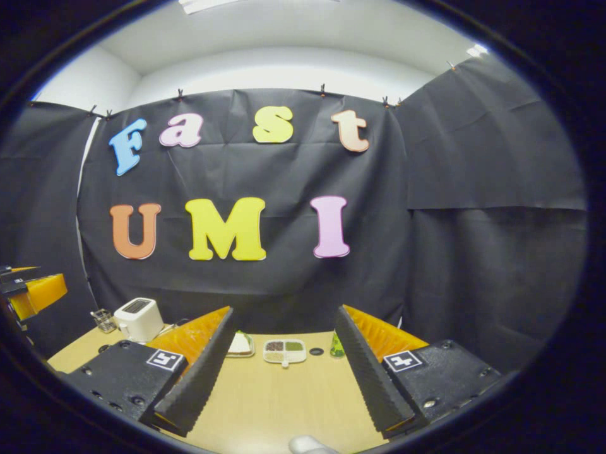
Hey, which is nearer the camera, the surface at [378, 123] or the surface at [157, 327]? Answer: surface at [157, 327]
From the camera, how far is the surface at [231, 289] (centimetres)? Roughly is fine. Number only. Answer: 85
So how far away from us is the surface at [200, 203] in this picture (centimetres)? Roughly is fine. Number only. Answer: 85
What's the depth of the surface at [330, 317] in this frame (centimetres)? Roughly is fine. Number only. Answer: 94
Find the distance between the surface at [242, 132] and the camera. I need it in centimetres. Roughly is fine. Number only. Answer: 88
